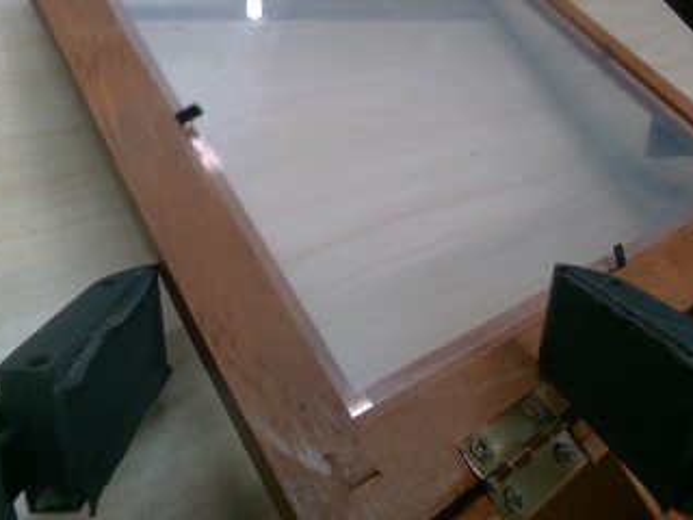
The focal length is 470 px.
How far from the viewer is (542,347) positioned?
9.4 cm

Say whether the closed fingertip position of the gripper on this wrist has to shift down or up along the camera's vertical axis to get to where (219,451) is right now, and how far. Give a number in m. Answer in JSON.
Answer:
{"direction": "down", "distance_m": 0.040}

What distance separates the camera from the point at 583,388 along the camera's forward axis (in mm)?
84

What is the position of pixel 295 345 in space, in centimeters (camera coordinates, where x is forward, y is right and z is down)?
(7.8, -0.9, 1.4)

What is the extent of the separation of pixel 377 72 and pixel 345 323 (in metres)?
0.12

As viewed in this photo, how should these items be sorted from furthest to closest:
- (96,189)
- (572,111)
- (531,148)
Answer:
(572,111)
(531,148)
(96,189)

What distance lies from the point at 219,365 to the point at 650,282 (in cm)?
11.9

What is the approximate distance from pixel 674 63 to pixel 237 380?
0.45m

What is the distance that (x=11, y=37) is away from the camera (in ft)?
0.45

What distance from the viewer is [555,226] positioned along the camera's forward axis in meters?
0.21

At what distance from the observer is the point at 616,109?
29.9 cm

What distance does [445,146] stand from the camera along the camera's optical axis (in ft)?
0.68

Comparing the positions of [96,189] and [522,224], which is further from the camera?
[522,224]

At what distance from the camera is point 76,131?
131mm

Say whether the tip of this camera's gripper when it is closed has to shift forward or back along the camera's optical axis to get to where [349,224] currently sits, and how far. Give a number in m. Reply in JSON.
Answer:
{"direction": "forward", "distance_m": 0.049}

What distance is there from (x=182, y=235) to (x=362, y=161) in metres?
0.11

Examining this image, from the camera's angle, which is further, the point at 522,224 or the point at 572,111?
the point at 572,111

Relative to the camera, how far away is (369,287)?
15.3 centimetres

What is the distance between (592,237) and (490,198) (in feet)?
0.18

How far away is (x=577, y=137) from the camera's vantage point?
261 mm

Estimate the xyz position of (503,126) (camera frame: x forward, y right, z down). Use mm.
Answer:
(234, 75, -64)

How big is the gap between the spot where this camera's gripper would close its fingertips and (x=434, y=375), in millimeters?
34

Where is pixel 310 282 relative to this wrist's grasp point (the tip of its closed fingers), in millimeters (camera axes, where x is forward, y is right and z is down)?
(31, -11, 1)

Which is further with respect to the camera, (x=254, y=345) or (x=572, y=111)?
(x=572, y=111)

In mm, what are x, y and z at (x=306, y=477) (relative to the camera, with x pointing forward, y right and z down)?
(66, -6, 31)

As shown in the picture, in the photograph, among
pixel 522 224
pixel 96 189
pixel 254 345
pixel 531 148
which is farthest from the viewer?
pixel 531 148

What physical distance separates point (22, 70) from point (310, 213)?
0.10 m
